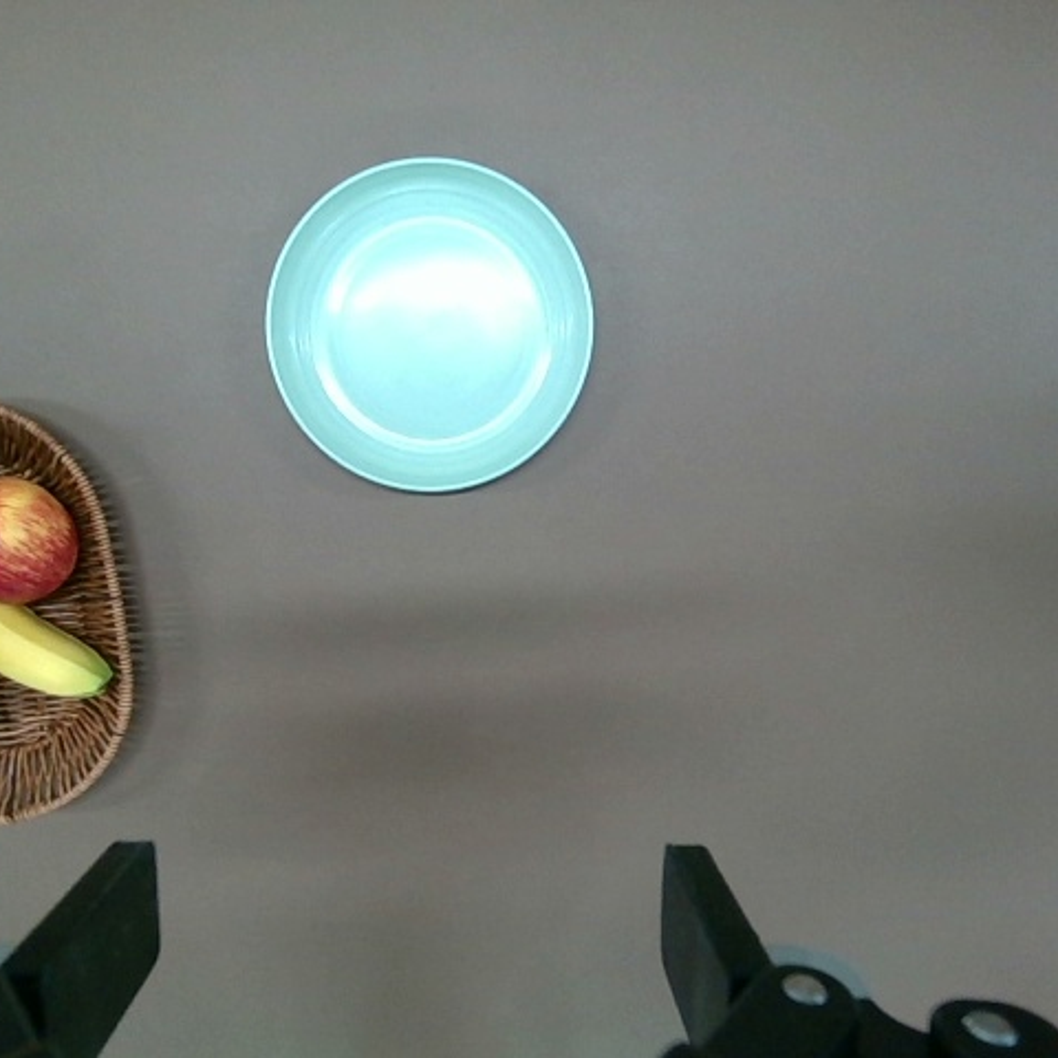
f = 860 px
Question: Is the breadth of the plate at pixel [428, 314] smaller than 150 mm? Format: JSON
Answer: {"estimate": false}

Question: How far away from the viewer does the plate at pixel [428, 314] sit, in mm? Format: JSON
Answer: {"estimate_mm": 531}

